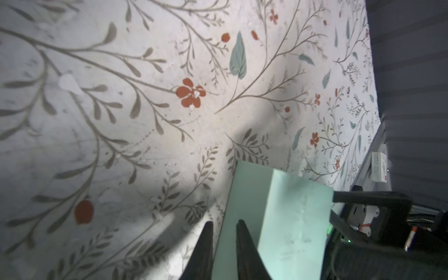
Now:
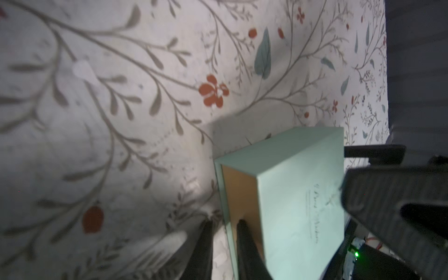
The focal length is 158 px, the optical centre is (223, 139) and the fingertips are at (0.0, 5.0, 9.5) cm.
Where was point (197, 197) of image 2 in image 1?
[180, 190]
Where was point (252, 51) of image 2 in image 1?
[226, 54]
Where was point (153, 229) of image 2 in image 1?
[140, 220]
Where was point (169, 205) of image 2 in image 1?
[154, 198]
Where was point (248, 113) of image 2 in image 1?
[226, 111]
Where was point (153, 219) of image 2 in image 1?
[140, 211]
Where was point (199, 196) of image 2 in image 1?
[183, 189]
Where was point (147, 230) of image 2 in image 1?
[134, 221]
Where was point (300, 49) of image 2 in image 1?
[276, 48]
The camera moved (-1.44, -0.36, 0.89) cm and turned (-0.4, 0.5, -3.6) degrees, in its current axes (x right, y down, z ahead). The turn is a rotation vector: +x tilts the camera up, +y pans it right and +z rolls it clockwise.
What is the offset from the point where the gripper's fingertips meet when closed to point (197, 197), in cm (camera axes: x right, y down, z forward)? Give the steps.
Match in image 1: (180, 190)
Lens distortion: small
Corrected for the turn = (180, 190) rotated by (0.4, -0.5, 3.6) degrees = (176, 186)
Disparity in x = 176 − 197 = -21 px
Pixels from centre = 176 − 223 = -47 px
Depth = (focal length × move right − pixels from centre × move ahead) / disparity = (158 × (-1.44) − (-47) × 0.89) / (-21) = (-227.52 − (-41.83)) / (-21) = -185.69 / (-21) = 8.8 cm
Right of the camera ≈ -1.5 cm
Down from the camera ≈ 3.0 cm
From the fingertips = (right, down, depth) − fingertips = (-1.5, 3.0, 8.8) − (0.0, 5.0, 9.5) = (-1.5, -2.0, -0.7) cm
Would closing now pinch that exact spot? no
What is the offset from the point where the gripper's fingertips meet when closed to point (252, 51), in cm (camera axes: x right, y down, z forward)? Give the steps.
Match in image 1: (226, 54)
Lens distortion: small
Corrected for the turn = (226, 54) rotated by (0.4, -0.5, 3.6) degrees = (230, 53)
Disparity in x = 230 − 252 = -22 px
Pixels from centre = 230 − 223 = 7 px
Depth = (focal length × move right − pixels from centre × move ahead) / disparity = (158 × (-1.44) − 7 × 0.89) / (-22) = (-227.52 − 6.23) / (-22) = -233.75 / (-22) = 10.6 cm
Right of the camera ≈ 1.9 cm
Down from the camera ≈ -5.6 cm
From the fingertips = (right, down, depth) − fingertips = (1.9, -5.6, 10.6) − (0.0, 5.0, 9.5) = (1.9, -10.6, 1.1) cm
Would closing now pinch that exact spot? no
